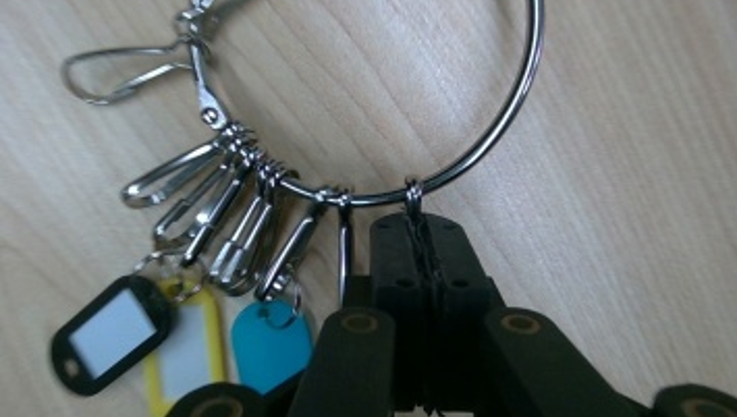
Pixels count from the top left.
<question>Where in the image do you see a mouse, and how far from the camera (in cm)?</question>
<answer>I can't spot any mouse.</answer>
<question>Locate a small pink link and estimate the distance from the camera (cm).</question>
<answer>There isn't a small pink link in this view.</answer>
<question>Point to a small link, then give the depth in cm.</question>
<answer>(414, 193), 12.1 cm</answer>
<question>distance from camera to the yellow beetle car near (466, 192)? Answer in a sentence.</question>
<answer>I can't spot any yellow beetle car.</answer>
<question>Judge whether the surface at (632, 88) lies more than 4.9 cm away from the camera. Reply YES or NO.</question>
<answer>YES</answer>
